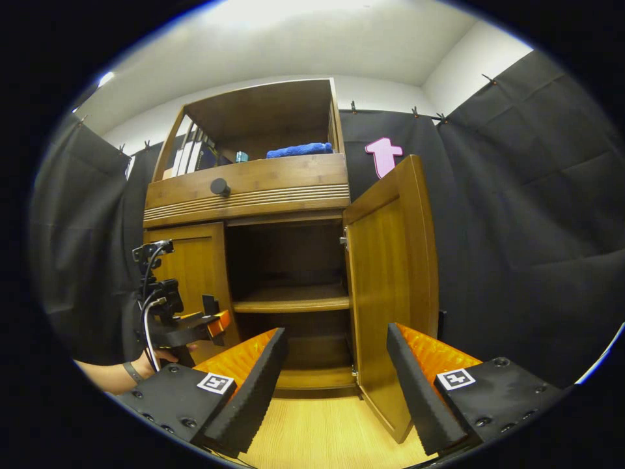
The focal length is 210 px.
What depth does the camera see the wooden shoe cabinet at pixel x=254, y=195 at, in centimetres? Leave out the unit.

24.1

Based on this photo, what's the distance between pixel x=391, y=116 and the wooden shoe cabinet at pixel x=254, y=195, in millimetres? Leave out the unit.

592

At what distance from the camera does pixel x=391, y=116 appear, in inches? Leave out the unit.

21.7

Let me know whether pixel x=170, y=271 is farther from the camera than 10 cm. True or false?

True.

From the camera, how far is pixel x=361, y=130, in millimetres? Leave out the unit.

538

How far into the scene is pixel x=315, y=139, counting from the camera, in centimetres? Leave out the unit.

46.8

